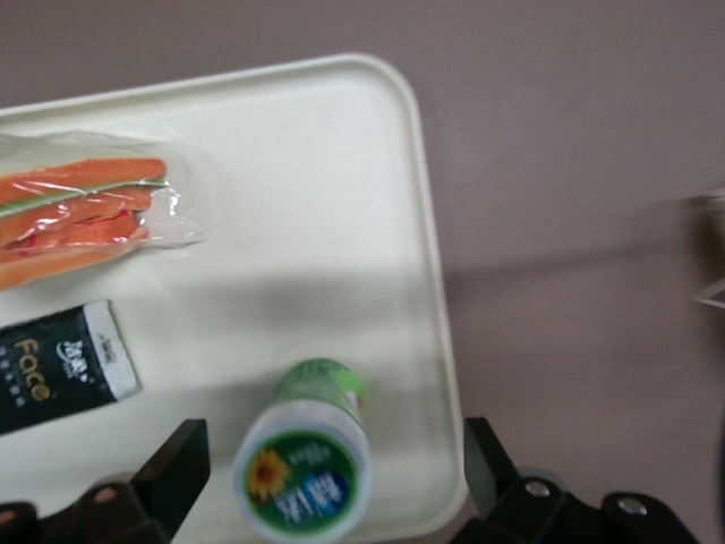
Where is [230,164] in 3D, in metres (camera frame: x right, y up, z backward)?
(-0.075, 0.059, -0.237)

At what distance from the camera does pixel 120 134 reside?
0.233 meters

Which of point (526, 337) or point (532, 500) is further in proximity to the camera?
point (526, 337)

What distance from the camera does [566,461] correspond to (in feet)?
0.851

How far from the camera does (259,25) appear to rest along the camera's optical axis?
0.232m

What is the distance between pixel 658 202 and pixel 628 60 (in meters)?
0.080

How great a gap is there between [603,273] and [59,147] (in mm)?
284

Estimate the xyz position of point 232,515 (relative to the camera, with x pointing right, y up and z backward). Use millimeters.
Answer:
(-80, -144, -257)

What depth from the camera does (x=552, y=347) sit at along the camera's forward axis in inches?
9.93

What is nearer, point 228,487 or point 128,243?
point 128,243

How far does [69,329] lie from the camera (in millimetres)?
215

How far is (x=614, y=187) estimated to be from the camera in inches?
9.56

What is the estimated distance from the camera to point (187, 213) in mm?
237

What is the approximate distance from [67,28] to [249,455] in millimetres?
241

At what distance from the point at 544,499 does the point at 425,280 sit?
15.9cm

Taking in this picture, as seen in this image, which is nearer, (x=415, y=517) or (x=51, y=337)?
(x=51, y=337)

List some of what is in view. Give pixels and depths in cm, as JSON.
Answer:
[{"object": "green gum bottle", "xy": [306, 453], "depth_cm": 15.7}, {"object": "cream tray", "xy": [316, 194], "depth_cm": 23.9}, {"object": "wrapped sandwich", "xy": [86, 214], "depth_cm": 19.4}, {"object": "black Face packet", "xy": [62, 366], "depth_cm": 21.5}]

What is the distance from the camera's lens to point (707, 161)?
24.2 centimetres
